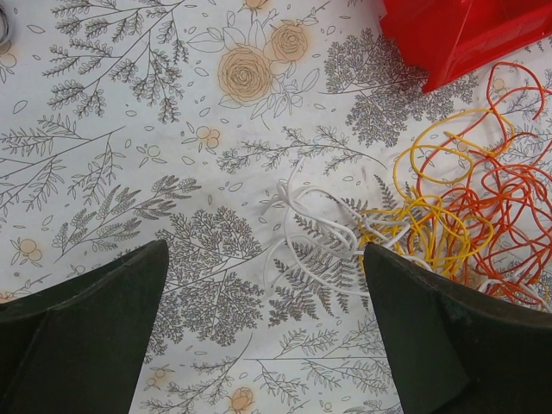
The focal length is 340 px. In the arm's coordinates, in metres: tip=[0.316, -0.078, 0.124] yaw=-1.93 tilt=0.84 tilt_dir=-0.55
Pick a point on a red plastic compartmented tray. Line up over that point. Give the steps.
Red plastic compartmented tray: pixel (449, 38)
Going straight down, the gripper lands at: (239, 227)
Gap right in the image ≈ 0.122 m
Gap up in the image ≈ 0.119 m
Image right, in the arm's axes = (cos(yaw), sin(yaw)) = (cos(-1.93), sin(-1.93)) = (-0.352, -0.936)
Image up, in the arm's axes = (-sin(yaw), cos(yaw)) = (0.936, -0.352)
Move = gap right × image right + gap up × image up = 0.122 × (-0.352, -0.936) + 0.119 × (0.936, -0.352) = (0.068, -0.156) m
Target = tip + move = (0.316, -0.078) + (0.068, -0.156) = (0.384, -0.234) m
Length of the move = √(0.068² + (-0.156)²) = 0.170 m
Lined up to begin with (within 0.02 m)? 0.170 ≥ 0.02, so no
